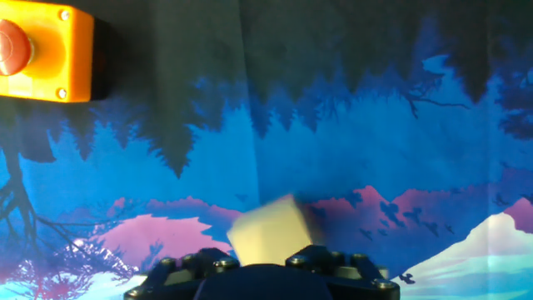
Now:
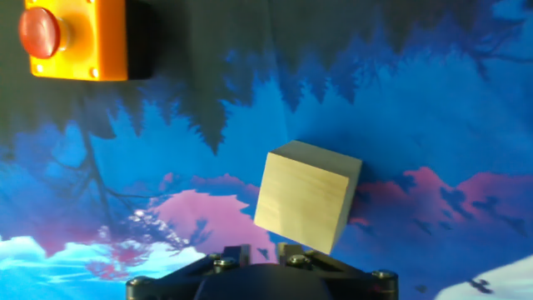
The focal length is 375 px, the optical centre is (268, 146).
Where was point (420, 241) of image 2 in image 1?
[365, 246]
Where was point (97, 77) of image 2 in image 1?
[64, 99]
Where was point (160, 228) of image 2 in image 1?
[104, 257]
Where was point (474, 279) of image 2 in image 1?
[402, 274]
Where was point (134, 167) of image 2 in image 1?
[76, 193]
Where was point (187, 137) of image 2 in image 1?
[146, 160]
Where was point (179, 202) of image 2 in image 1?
[131, 228]
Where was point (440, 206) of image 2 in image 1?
[380, 216]
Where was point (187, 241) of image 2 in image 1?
[137, 268]
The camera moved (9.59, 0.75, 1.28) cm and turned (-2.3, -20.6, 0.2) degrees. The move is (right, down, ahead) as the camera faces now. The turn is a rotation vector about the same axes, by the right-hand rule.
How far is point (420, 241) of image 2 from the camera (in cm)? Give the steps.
Match in image 1: (365, 246)
Lens distortion: small
With the camera's turn undone = (365, 246) rotated by (2.3, 20.6, -0.2) degrees = (530, 246)
Shift in x = 530 - 420 = 110 px
Pixels from centre = 530 - 268 = 262 px
Depth = (focal length × move right - pixels from centre × move ahead) / shift = (375 × 9.59 - 262 × 1.28) / 110 = (3596.25 - 335.36) / 110 = 3260.89 / 110 = 29.6 cm
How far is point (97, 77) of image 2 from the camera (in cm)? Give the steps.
Match in image 1: (64, 99)
Lens distortion: small
With the camera's turn undone = (64, 99) rotated by (2.3, 20.6, -0.2) degrees = (215, 90)
Shift in x = 215 - 97 = 118 px
Pixels from centre = 215 - 268 = -53 px
Depth = (focal length × move right - pixels from centre × move ahead) / shift = (375 × 9.59 - (-53) × 1.28) / 118 = (3596.25 - (-67.84)) / 118 = 3664.09 / 118 = 31.1 cm
